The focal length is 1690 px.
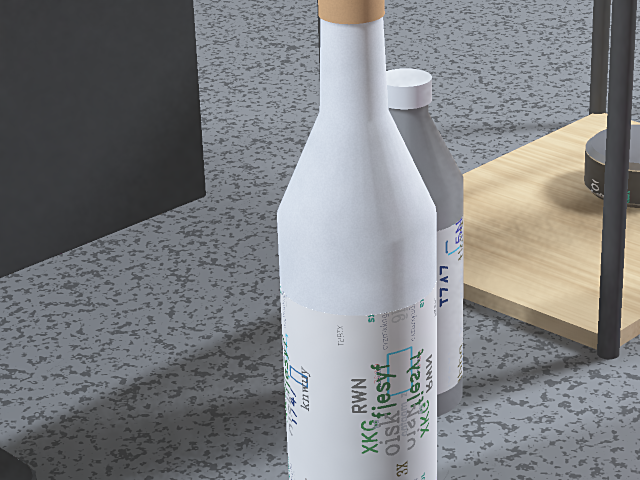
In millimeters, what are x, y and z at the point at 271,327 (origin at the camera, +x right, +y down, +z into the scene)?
(-32, 57, 1095)

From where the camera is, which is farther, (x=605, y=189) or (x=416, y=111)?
(x=605, y=189)

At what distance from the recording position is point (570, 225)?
1196mm

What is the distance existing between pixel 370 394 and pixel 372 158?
0.116 m

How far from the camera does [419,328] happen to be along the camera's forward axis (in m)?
0.802

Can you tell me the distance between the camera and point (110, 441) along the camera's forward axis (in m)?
0.975

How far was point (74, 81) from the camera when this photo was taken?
0.956 meters

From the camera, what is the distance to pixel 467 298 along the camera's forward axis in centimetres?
112.1

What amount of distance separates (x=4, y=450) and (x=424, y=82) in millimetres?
313

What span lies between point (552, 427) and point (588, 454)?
3.4cm

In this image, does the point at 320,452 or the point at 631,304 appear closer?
the point at 320,452

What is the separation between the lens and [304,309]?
0.795 meters

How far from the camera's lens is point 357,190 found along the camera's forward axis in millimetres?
769

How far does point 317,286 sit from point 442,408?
23.0 centimetres

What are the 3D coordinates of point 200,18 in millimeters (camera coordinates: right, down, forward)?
(-120, -223, 1698)

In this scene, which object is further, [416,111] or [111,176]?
[111,176]

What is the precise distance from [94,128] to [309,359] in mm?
245

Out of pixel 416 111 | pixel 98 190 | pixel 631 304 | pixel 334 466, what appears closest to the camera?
pixel 334 466

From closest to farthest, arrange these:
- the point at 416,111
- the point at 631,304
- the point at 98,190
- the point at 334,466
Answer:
the point at 334,466 < the point at 416,111 < the point at 98,190 < the point at 631,304

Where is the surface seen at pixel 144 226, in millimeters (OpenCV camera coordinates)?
(-130, -10, 1245)

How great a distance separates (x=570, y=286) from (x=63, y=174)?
0.349 m

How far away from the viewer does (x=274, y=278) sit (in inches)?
45.66

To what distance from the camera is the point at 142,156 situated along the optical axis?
3.310 ft
